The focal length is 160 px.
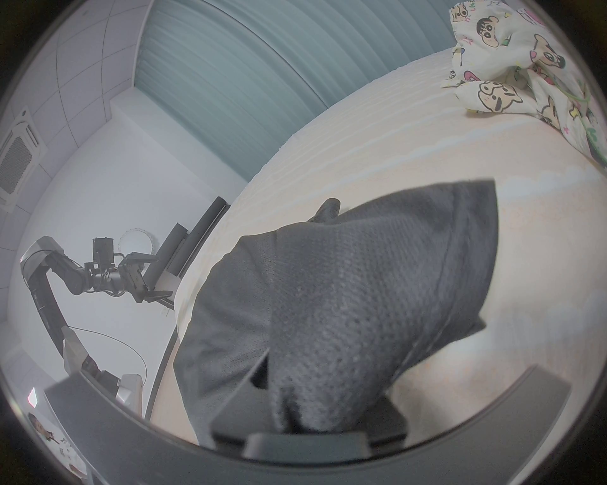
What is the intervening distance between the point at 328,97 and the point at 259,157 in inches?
44.17

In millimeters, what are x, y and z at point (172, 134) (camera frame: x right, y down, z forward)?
(-1796, -1490, 1621)

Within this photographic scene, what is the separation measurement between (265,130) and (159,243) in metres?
1.873

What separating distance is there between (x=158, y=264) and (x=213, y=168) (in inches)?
57.61

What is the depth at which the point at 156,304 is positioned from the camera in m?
1.587

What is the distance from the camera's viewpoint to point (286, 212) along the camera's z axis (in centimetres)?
23.6

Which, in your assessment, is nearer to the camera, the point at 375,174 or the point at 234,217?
the point at 375,174

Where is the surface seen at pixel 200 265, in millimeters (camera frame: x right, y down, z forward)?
(-348, 74, 499)

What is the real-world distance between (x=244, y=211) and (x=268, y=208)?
193 millimetres

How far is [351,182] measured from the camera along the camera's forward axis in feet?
0.541

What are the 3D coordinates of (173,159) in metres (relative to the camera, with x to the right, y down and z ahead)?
(-1.734, -1.115, 1.694)

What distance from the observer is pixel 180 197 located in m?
1.814

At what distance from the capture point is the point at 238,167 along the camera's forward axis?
2145 millimetres

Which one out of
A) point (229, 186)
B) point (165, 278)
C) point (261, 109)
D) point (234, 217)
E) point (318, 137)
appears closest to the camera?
point (318, 137)

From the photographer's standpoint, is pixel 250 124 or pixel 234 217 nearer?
pixel 234 217

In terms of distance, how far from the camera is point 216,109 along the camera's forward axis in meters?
1.407

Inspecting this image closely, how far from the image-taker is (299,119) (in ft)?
4.338

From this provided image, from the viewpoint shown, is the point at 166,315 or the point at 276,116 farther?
the point at 166,315

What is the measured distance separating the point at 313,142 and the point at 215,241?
1.474 ft

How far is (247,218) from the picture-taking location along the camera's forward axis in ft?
1.277

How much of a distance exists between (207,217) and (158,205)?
68.7cm

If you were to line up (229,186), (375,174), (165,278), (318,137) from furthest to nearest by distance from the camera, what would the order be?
(229,186) → (165,278) → (318,137) → (375,174)

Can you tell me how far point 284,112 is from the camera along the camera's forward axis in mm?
1301
